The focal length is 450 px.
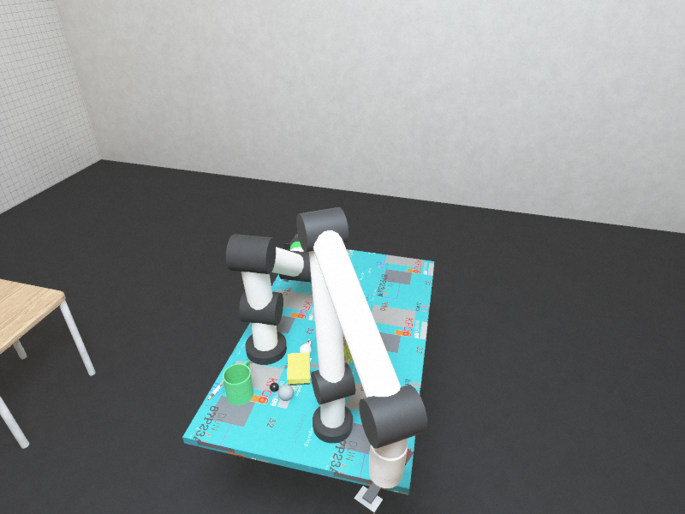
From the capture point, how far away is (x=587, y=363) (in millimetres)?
2189

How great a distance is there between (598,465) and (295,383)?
1.295 metres

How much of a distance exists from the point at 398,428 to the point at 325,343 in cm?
33.3

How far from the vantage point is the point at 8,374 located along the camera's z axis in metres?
2.077

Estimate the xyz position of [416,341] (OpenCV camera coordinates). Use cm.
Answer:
(23.4, 26.6, 143.4)

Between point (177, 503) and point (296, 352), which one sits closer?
point (296, 352)

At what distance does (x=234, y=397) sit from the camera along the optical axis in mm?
1206

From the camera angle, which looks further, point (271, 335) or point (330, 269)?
point (271, 335)

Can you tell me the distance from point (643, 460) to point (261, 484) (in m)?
1.476

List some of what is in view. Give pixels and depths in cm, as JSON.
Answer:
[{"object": "ball", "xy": [286, 392], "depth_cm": 121.3}, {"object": "mug", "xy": [241, 390], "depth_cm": 119.2}, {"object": "sponge", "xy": [298, 369], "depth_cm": 129.3}]

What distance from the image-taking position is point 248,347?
135.3 cm

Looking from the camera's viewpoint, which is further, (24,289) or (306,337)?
(24,289)

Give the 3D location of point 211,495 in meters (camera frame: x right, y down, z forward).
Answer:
(-0.473, 0.857, 1.634)

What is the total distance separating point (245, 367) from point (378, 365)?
0.593 m

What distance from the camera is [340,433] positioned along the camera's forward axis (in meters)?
1.117

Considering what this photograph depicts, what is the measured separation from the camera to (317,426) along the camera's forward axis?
1.133 m

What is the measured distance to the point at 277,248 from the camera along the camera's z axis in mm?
1247

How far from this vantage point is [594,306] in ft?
8.356
